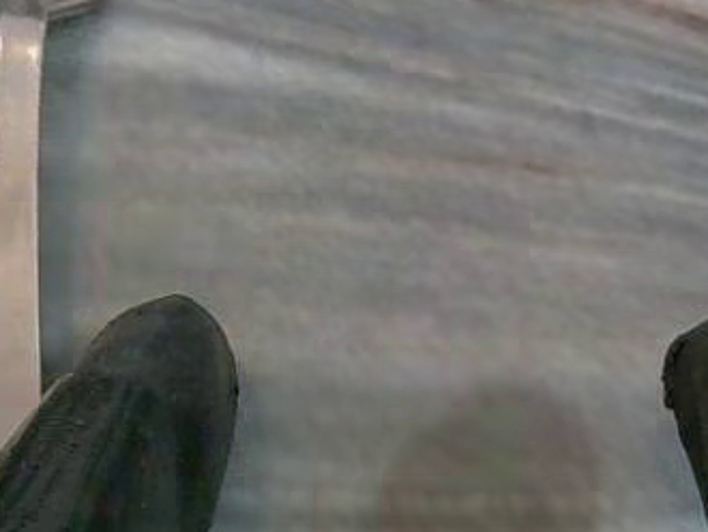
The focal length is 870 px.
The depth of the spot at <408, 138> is 140 millimetres.
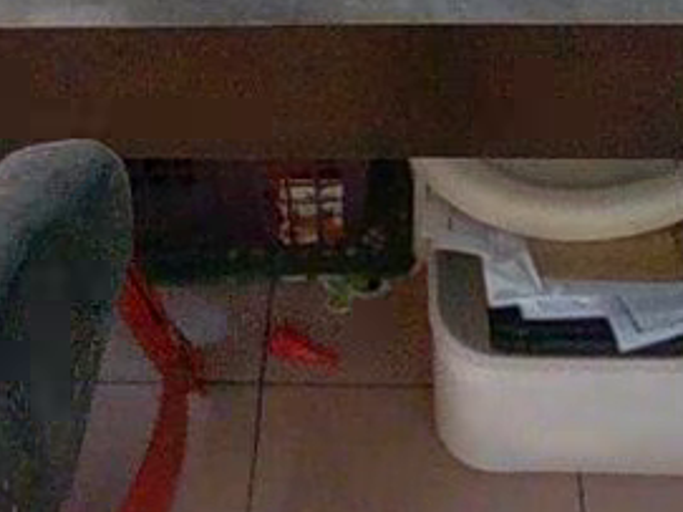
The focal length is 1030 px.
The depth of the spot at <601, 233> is 665 millimetres.
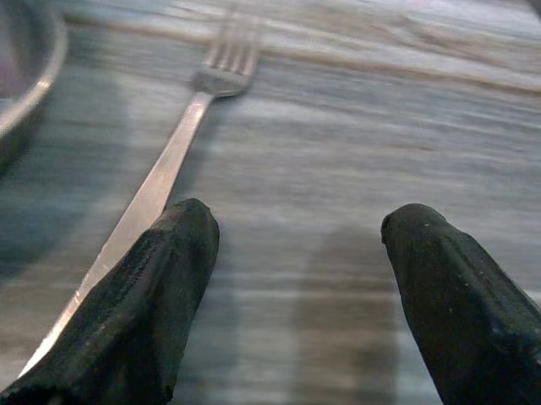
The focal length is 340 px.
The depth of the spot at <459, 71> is 174 millimetres.
